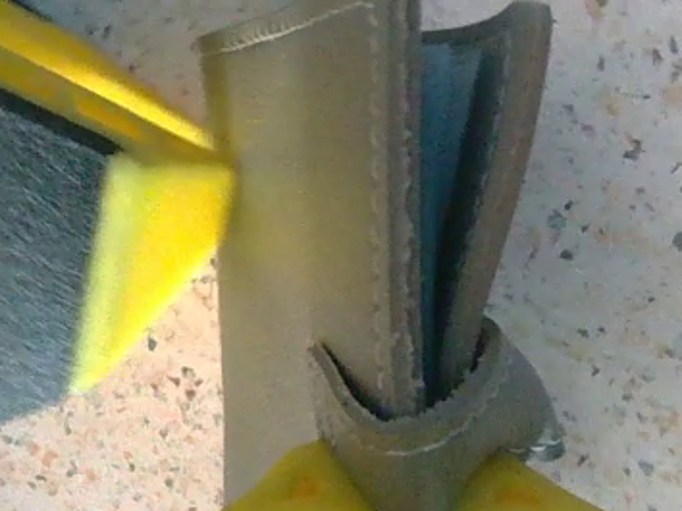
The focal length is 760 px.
Operator: The card holder near <351, 176> is how far from the camera?
Robot: Roughly 0.092 metres.
Operator: What is the distance between the surface at <403, 139> and the surface at <226, 151>, measured point to point?
Robot: Roughly 0.055 metres.
Operator: How far into the scene is the surface at <328, 488>, counting from the camera?
Robot: Roughly 0.083 metres.
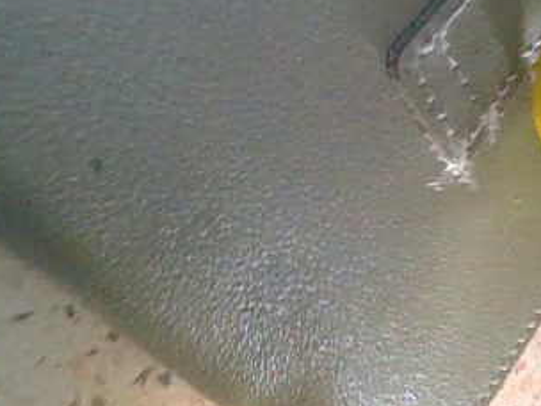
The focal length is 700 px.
Operator: The strap near <470, 66> is how far from the camera?
Robot: Roughly 0.116 metres.
Operator: What is the distance between the surface at <467, 317> and the strap near <470, 66>, measured point to point?
Robot: Roughly 0.050 metres.
Operator: How far into the scene is the card holder near <230, 129>, counting from the camera?
Robot: Roughly 0.096 metres.
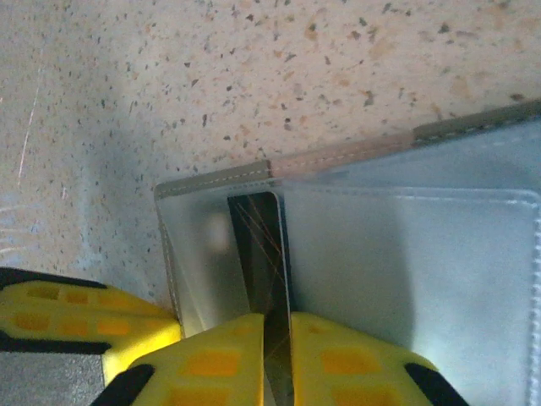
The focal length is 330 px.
Operator: The black credit card near <262, 245> is how far from the camera?
Robot: Roughly 0.100 metres.
Operator: What is the distance between the surface at <301, 334> and the black credit card near <262, 245>, measured point to point?
Robot: Roughly 0.031 metres.
Operator: How far into the scene is the surface at <221, 19>, counting from the camera?
Robot: Roughly 0.107 metres.
